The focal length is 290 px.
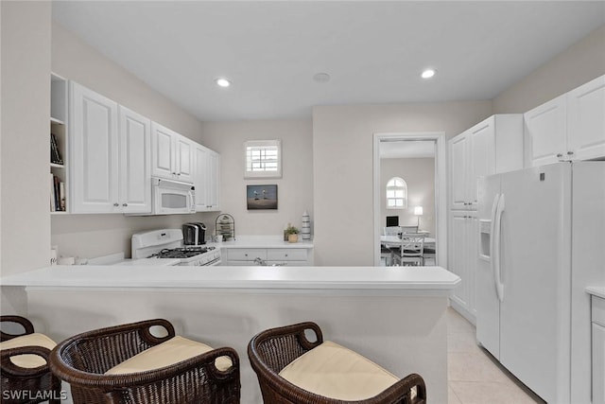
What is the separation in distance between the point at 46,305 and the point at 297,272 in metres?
1.20

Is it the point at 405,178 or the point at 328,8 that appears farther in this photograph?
the point at 405,178

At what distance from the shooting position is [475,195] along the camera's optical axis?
3086 mm

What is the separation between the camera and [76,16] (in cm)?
201

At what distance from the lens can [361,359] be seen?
1062 millimetres

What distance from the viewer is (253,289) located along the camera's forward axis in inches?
50.0

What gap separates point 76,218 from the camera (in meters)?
2.23

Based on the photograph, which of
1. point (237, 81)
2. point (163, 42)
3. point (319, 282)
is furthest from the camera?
point (237, 81)

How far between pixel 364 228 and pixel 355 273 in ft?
8.25

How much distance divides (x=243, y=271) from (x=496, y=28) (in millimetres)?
2488

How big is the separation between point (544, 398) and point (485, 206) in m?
1.37

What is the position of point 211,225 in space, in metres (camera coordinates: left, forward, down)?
(1.41, 4.55, 0.37)

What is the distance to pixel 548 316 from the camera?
1.80 m

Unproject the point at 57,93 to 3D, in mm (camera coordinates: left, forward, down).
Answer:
(1487, 1778, -659)

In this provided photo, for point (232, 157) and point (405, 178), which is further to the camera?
point (405, 178)

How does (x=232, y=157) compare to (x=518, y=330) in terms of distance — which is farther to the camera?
(x=232, y=157)

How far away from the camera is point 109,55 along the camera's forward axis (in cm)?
249

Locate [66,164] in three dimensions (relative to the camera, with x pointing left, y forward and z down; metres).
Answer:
(1.42, 1.76, -0.23)

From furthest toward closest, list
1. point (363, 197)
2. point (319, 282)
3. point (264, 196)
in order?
point (264, 196) > point (363, 197) > point (319, 282)

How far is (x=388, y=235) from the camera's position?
6.98 metres

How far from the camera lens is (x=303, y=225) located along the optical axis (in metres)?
4.20

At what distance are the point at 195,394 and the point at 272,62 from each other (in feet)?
8.39

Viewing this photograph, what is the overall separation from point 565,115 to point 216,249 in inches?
138
